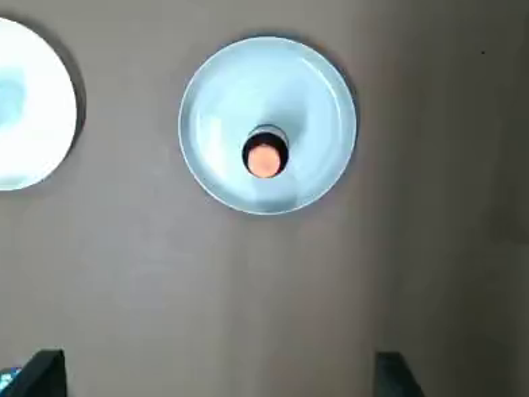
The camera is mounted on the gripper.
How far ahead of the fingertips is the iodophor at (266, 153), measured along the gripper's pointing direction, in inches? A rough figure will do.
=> about 13 in
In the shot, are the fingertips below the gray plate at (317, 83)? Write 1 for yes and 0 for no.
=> 1
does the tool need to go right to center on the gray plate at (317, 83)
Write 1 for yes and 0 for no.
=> 1
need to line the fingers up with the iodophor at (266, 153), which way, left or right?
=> right
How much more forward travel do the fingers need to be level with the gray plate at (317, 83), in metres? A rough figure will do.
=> about 0.41 m
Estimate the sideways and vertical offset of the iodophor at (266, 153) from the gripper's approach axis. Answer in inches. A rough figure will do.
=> right by 1 in; up by 2 in
